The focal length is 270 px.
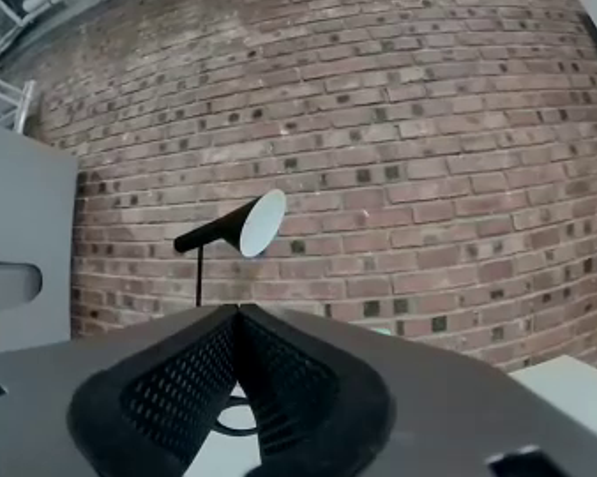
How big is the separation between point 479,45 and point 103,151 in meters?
1.420

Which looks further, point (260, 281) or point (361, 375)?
point (260, 281)

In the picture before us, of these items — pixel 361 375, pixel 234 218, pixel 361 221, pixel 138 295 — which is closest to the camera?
pixel 361 375

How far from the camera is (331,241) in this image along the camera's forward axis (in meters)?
0.743

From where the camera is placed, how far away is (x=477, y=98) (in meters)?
0.692

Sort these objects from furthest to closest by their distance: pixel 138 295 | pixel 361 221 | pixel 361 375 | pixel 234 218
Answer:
pixel 138 295 > pixel 361 221 > pixel 234 218 > pixel 361 375

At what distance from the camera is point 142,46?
78.2 centimetres

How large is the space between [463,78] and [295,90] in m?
0.540

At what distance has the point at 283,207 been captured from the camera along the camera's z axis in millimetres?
601

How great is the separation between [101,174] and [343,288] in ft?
3.018

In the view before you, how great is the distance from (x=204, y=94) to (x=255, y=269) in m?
0.598

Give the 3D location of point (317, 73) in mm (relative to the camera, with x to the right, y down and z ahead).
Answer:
(75, -507, 733)

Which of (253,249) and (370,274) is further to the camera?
(370,274)

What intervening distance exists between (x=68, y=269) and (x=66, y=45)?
121.2cm

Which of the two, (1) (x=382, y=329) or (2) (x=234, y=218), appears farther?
(1) (x=382, y=329)

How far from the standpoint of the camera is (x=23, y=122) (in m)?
0.773

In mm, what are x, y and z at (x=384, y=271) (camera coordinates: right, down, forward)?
(227, 90, 732)

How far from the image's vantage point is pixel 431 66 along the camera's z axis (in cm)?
70.0

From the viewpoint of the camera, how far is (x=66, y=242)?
724mm

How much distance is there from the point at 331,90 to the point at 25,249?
1.064 m

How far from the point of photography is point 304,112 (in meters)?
0.740

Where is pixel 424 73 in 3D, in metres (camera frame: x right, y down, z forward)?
(0.414, -0.481, 0.703)

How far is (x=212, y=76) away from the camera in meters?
0.761
